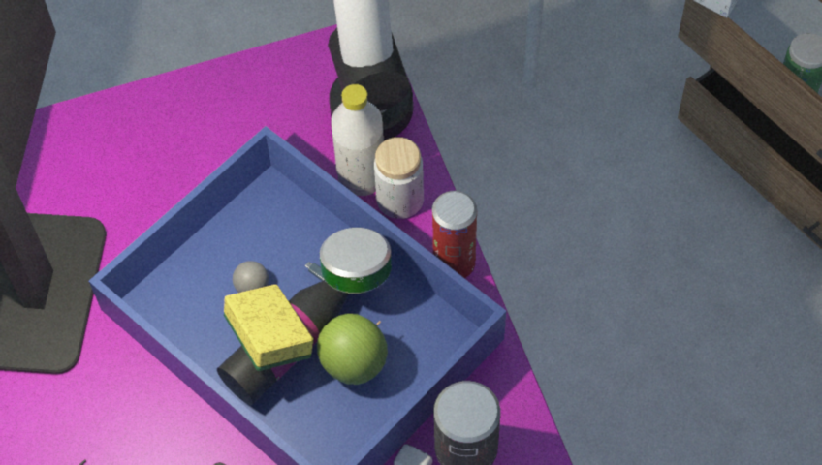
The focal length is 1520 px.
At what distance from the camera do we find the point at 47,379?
1836 mm

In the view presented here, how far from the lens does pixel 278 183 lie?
1969 mm

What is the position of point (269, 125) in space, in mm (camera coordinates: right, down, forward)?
(-187, -142, 2019)

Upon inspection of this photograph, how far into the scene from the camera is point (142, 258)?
1.86m

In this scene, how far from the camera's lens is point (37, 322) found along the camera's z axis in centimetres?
186.5

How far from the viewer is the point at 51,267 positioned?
189.3cm

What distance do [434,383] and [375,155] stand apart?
303 mm

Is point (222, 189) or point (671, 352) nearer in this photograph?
point (222, 189)

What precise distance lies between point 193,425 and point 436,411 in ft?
1.02

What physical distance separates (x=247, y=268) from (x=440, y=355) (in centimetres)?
25.8

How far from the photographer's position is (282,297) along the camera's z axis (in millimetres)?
1813

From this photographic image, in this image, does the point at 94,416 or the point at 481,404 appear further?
the point at 94,416

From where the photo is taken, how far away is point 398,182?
6.115 ft

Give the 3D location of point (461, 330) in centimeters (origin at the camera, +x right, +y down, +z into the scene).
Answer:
(6.2, 12.0, 185.4)

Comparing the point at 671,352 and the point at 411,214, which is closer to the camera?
the point at 411,214

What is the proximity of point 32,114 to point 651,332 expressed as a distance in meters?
1.42

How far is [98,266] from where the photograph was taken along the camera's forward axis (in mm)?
1905
